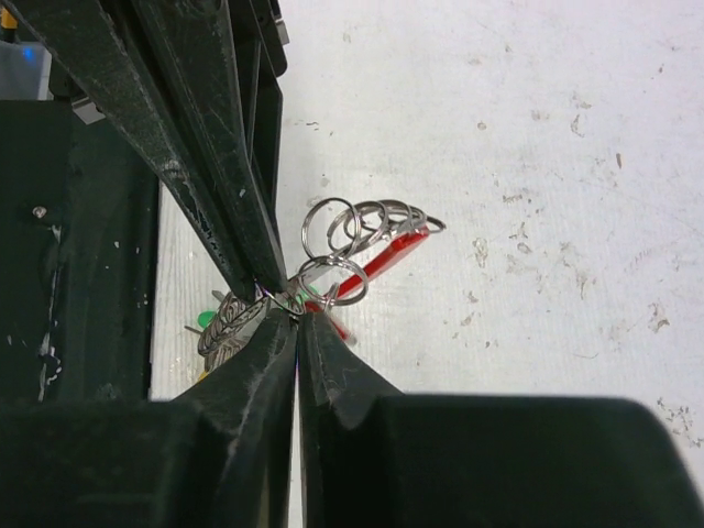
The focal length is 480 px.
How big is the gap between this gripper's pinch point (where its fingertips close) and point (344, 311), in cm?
17.6

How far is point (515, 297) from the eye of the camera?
1.134 ft

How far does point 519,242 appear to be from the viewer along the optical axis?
35.7 centimetres

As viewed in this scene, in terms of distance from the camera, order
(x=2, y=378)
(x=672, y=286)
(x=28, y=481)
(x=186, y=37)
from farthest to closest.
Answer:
(x=672, y=286) → (x=2, y=378) → (x=186, y=37) → (x=28, y=481)

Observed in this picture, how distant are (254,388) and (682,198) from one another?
412 millimetres

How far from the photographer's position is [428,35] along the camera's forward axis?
39.2cm

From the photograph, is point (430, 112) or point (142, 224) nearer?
point (142, 224)

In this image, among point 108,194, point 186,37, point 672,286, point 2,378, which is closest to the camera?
point 186,37

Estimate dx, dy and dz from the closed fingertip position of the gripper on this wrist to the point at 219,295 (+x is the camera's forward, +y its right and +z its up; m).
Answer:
(0.159, -0.070, -0.003)

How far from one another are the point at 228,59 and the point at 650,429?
0.110 metres

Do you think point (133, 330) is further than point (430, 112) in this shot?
No

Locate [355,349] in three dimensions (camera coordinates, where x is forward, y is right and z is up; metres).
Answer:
(0.319, 0.002, -0.056)

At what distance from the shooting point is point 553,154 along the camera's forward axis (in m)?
0.381

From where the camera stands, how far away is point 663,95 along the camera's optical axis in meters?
0.411

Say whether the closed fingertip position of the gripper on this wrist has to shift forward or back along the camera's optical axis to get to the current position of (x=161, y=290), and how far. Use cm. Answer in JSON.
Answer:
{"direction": "forward", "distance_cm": 16.0}

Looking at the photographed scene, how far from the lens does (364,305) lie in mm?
327

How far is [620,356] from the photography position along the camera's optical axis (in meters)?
0.347

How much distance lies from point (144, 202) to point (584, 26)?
0.385 m

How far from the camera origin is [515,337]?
0.338m

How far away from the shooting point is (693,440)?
33.9 centimetres

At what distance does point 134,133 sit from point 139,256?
219mm

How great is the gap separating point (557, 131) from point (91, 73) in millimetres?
361

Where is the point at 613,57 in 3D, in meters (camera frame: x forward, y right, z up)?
(0.413, 0.214, 0.171)

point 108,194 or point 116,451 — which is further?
point 108,194

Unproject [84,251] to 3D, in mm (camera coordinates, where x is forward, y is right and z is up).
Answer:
(305, -181, 9)

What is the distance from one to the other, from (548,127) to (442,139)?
0.283 ft

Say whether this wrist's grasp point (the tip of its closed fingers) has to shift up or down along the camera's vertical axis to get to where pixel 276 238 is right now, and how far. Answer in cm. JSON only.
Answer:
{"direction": "up", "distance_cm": 2.6}
